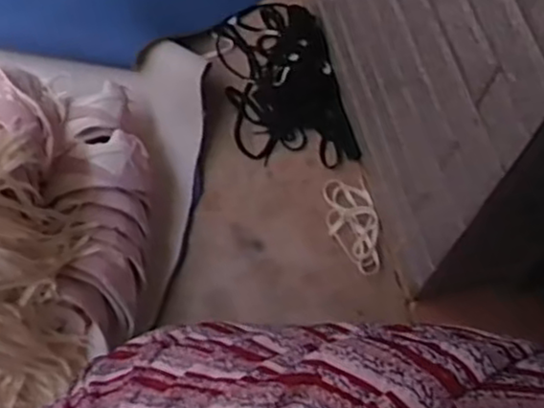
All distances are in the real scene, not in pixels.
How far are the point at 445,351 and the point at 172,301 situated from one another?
2.729ft

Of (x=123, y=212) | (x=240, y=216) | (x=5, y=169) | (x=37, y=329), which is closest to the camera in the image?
(x=5, y=169)

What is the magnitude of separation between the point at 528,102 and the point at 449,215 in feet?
0.794

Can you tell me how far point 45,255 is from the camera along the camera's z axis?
820 millimetres

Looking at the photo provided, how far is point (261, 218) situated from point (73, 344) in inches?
13.27

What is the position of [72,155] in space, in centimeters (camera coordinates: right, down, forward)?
(-27.3, -6.6, 95.1)

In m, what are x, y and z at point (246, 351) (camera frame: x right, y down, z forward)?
(-0.012, 0.071, 0.335)

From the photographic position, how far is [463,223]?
75.8 cm

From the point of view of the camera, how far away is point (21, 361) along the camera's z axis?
31.98 inches

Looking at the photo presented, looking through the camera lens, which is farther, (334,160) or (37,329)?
(334,160)

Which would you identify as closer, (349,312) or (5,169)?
(5,169)

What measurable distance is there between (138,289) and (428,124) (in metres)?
0.450

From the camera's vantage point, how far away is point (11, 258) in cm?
74.4

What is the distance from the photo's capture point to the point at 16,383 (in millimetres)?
824

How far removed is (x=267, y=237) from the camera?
106.6 centimetres

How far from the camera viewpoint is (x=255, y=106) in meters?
1.169

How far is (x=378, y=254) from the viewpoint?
1043 millimetres

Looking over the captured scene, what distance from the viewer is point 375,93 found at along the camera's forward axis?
3.141 ft

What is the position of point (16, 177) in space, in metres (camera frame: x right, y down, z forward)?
(-0.287, -0.030, 0.782)

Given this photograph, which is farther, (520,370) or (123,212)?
(123,212)

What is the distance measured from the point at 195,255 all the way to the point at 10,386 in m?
0.331

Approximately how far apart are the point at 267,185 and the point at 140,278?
25.9 cm

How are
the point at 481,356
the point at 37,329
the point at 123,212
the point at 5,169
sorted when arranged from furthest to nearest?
the point at 123,212
the point at 37,329
the point at 5,169
the point at 481,356
